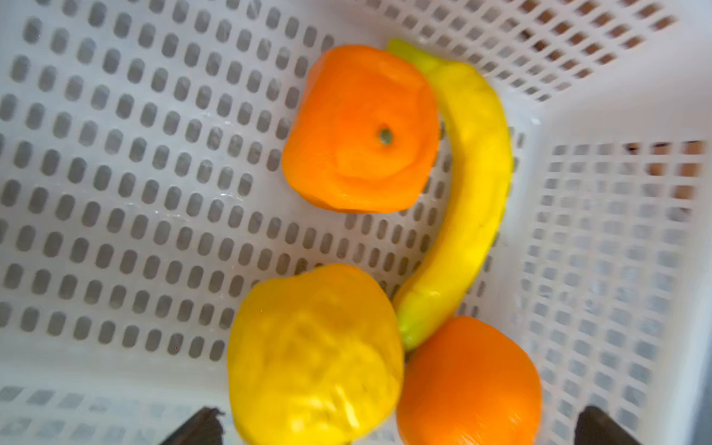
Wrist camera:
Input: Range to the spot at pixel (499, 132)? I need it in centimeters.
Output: 18.6 centimeters
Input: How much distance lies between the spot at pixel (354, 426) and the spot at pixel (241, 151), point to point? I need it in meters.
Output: 0.129 meters
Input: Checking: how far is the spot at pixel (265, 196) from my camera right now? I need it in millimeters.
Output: 194 millimeters
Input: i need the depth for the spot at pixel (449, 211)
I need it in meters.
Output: 0.190 meters
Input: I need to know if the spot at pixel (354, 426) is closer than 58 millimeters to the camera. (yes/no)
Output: no
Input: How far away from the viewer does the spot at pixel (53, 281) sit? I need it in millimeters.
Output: 180 millimeters
